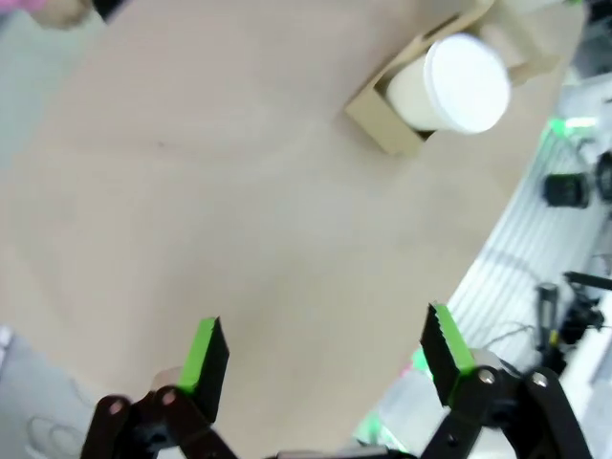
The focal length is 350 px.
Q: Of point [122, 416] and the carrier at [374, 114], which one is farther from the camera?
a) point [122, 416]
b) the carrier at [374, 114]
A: b
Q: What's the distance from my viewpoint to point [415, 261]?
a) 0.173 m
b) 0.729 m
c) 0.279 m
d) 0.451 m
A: d
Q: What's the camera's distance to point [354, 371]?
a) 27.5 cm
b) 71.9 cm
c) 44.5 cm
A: c
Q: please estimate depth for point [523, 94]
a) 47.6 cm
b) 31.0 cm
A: a
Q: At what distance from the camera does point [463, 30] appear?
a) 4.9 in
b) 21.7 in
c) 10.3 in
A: c
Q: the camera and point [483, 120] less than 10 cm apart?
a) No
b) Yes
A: a
